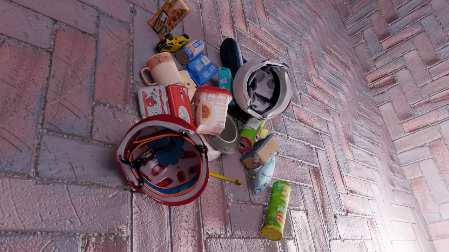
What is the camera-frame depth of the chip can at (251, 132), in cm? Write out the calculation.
Opposite edges: (255, 117), (242, 152)
Actual span across the line of sight ~ 14.3 cm
Span in pixels = sqrt((255 - 242)**2 + (152 - 117)**2) = 37 px
Focal length ~ 320 px
Distance from the camera = focal length * actual span / span in pixels = 320 * 14.3 / 37 = 123.7 cm
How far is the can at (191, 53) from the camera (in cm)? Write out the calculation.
Opposite edges: (177, 61), (202, 41)
Actual span across the line of sight ~ 11.6 cm
Span in pixels = sqrt((202 - 177)**2 + (61 - 41)**2) = 32 px
Distance from the camera = focal length * actual span / span in pixels = 320 * 11.6 / 32 = 116.0 cm
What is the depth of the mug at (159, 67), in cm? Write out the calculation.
Opposite edges: (140, 73), (179, 73)
Actual span across the line of sight ~ 12.2 cm
Span in pixels = 179 - 140 = 39 px
Distance from the camera = focal length * actual span / span in pixels = 320 * 12.2 / 39 = 100.1 cm
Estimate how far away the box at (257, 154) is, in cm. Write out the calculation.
Opposite edges: (275, 137), (245, 167)
Actual span across the line of sight ~ 15.6 cm
Span in pixels = sqrt((275 - 245)**2 + (167 - 137)**2) = 42 px
Distance from the camera = focal length * actual span / span in pixels = 320 * 15.6 / 42 = 118.9 cm
